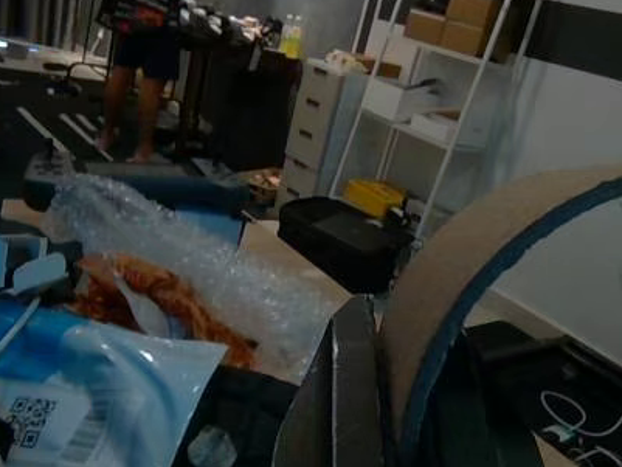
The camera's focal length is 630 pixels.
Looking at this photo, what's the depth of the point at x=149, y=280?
About 14.4 in

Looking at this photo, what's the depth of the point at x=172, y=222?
About 18.1 in

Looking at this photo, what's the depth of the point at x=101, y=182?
About 19.3 in

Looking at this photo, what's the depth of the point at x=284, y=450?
About 2.9 in

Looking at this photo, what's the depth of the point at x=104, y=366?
About 10.5 in

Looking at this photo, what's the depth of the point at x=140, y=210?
About 18.3 in

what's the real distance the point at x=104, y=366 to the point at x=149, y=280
About 4.1 in

